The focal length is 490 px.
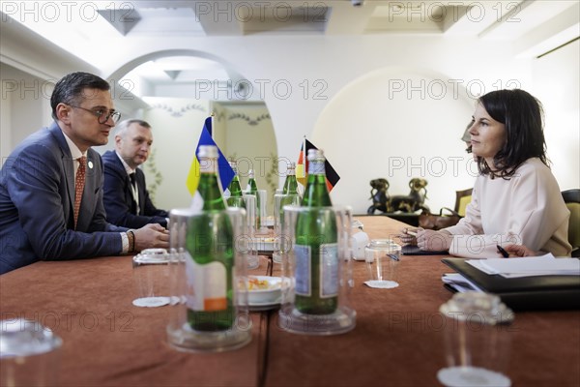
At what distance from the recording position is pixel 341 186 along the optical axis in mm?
5965

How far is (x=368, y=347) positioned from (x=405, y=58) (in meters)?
5.24

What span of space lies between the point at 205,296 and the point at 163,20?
17.1ft

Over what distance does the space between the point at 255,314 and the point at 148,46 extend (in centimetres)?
511

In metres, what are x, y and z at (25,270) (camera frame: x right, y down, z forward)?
(-0.81, 0.24, 1.49)

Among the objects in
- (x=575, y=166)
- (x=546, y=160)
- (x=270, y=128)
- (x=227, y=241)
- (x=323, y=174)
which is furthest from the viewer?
(x=270, y=128)

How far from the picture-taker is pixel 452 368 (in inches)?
27.2

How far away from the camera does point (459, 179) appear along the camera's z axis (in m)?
6.04

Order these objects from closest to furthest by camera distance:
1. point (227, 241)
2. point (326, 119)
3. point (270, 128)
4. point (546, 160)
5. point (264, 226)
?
point (227, 241) → point (546, 160) → point (264, 226) → point (326, 119) → point (270, 128)

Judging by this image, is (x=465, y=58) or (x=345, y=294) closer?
(x=345, y=294)

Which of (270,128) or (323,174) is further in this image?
(270,128)

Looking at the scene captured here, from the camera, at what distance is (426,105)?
603 centimetres

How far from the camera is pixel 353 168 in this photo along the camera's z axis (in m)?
6.00

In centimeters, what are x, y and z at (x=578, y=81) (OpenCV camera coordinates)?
(274, -106, 462)

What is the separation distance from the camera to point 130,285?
1.29 metres

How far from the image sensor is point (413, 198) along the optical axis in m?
5.53

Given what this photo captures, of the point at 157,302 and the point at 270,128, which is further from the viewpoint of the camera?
the point at 270,128

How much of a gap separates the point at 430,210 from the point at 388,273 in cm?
490

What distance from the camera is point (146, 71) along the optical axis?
812 centimetres

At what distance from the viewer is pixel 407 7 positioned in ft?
15.9

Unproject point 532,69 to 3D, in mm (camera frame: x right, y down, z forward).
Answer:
(2792, -1432, 5602)

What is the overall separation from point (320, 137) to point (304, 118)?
17.3 inches

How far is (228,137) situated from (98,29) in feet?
13.9
